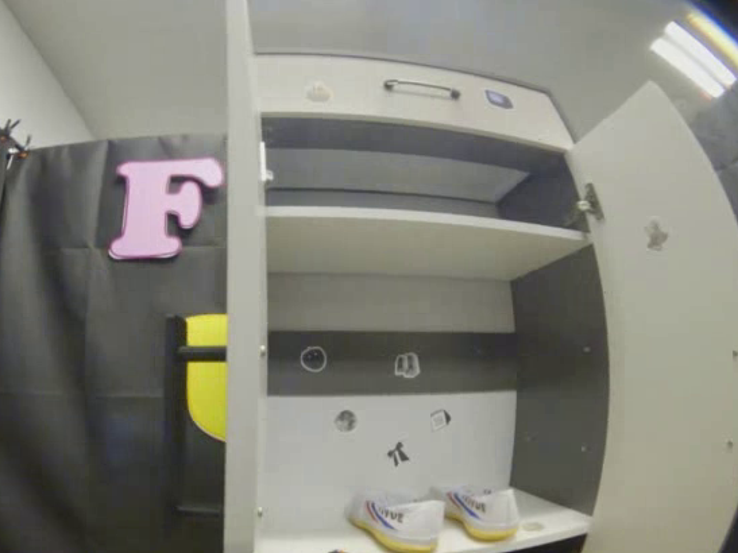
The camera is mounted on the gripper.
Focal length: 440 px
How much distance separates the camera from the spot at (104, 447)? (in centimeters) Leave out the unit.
77.7

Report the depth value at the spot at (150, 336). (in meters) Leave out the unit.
0.917

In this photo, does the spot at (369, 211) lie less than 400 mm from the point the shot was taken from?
No

